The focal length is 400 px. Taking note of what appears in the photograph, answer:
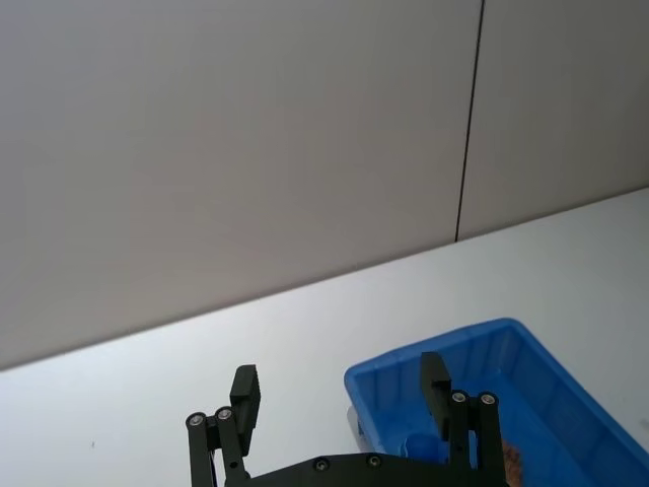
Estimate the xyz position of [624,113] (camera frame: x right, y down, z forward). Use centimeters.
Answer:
(43.8, -18.3, 58.2)

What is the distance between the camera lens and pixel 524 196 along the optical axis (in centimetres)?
61.4

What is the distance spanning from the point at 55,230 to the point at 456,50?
477 millimetres

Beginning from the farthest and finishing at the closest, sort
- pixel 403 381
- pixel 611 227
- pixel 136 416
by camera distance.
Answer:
1. pixel 611 227
2. pixel 136 416
3. pixel 403 381

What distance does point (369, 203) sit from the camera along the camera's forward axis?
0.528 metres

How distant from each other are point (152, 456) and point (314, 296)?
9.54 inches

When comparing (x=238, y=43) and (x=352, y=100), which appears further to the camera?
(x=352, y=100)

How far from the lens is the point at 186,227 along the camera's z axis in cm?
45.1

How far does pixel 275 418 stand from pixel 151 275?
217 mm

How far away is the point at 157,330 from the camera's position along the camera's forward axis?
47.8 cm

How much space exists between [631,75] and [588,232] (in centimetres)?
22.3

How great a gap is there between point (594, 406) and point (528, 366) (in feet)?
0.205

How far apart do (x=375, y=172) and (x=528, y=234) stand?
0.265 metres

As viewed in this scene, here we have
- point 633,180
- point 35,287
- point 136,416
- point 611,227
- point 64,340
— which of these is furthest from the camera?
point 633,180

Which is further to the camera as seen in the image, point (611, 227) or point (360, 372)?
point (611, 227)

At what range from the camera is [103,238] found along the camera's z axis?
0.423m

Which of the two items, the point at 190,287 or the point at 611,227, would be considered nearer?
the point at 190,287

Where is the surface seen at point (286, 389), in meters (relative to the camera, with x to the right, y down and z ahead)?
(-0.041, 0.156, 0.410)

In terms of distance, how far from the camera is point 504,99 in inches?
20.18

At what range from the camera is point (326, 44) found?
0.408 m

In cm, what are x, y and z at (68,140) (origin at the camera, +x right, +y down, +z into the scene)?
(-23.9, -9.0, 36.7)

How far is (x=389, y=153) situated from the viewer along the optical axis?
1.640 ft

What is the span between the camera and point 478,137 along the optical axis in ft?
1.744
